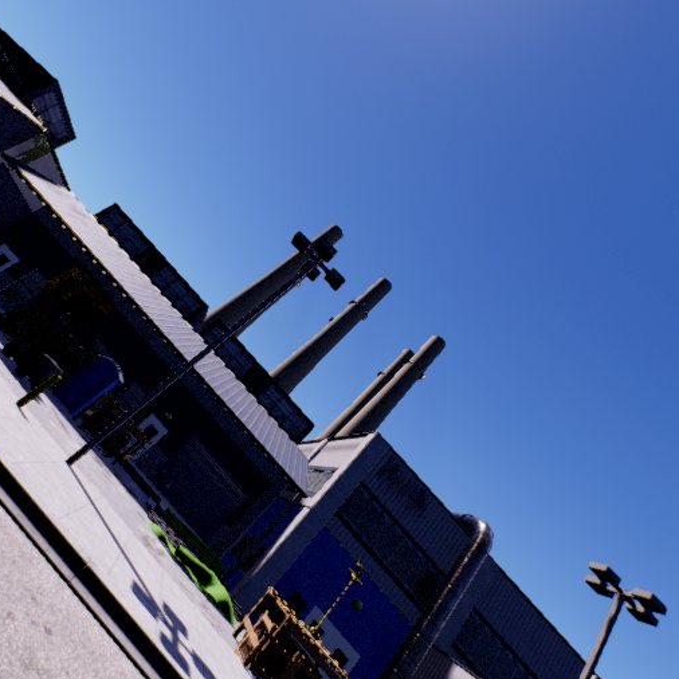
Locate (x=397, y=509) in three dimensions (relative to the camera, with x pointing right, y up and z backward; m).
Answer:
(2.75, -8.36, -22.31)

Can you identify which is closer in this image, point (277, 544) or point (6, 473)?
point (6, 473)

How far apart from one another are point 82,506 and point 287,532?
41.0 ft

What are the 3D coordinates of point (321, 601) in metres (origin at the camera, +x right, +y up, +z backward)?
(-0.95, -11.62, -19.99)

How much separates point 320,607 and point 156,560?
10.7 meters

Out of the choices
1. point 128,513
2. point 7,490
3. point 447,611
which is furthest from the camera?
point 447,611

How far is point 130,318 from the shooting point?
87.9ft

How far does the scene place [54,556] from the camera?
669 centimetres

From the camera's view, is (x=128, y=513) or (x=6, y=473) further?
(x=128, y=513)

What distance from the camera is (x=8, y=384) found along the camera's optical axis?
12.6m

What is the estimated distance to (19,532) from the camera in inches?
252

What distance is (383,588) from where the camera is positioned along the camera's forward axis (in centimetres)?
2111

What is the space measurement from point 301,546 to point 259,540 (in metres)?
2.24

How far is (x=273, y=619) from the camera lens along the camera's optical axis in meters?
14.2

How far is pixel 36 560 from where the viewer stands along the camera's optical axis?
6251 mm

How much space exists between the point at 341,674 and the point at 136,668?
8573mm

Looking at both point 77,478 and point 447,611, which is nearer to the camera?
point 77,478

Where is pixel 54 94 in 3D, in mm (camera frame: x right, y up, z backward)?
(-17507, 14991, -23981)

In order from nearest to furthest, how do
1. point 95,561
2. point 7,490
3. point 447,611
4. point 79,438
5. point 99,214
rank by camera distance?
1. point 7,490
2. point 95,561
3. point 79,438
4. point 447,611
5. point 99,214

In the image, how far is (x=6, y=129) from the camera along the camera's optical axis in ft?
69.5

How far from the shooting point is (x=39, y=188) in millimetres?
21528

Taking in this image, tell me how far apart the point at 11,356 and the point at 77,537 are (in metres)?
11.6

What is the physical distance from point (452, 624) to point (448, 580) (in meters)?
2.16
